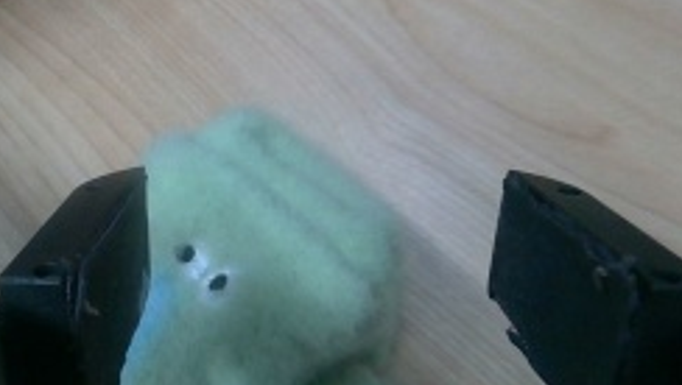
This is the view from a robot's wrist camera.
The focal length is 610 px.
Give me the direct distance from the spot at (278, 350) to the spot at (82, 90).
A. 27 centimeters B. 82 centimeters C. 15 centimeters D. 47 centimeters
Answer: C.
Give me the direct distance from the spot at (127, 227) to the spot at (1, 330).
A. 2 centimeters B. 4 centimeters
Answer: A.
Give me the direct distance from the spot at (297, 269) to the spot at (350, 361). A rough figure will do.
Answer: 2 centimeters
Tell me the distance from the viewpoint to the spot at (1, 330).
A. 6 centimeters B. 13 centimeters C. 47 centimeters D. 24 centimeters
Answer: A.
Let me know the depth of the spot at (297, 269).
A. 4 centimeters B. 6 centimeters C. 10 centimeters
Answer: C.
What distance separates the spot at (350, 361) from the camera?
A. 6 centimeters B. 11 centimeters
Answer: B.
